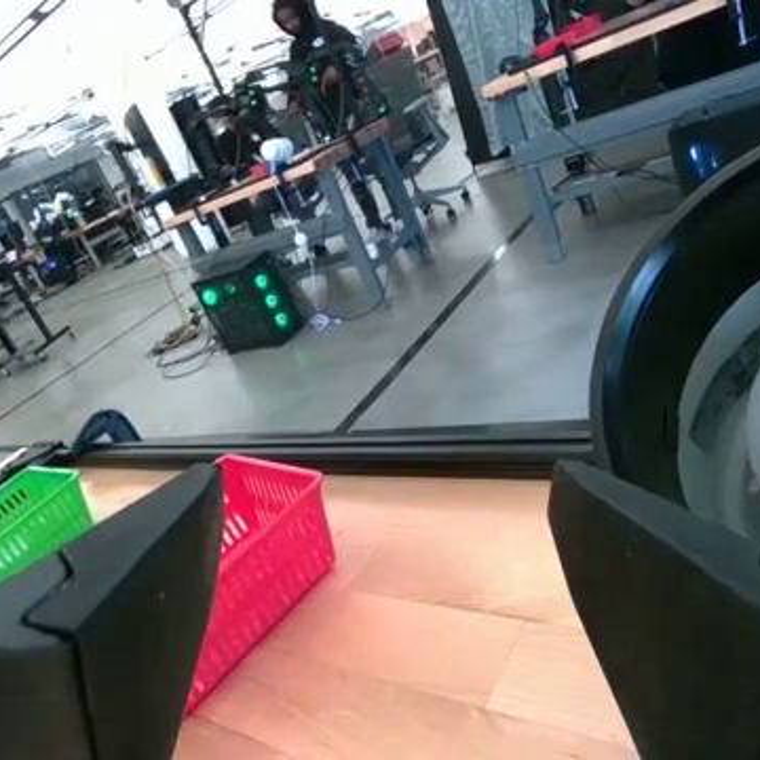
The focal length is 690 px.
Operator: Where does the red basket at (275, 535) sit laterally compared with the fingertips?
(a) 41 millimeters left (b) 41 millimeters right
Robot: a
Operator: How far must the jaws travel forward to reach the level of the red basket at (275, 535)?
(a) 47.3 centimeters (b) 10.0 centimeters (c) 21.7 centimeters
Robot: c
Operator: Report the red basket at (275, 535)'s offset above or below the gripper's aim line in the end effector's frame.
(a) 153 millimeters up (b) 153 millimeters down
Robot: b
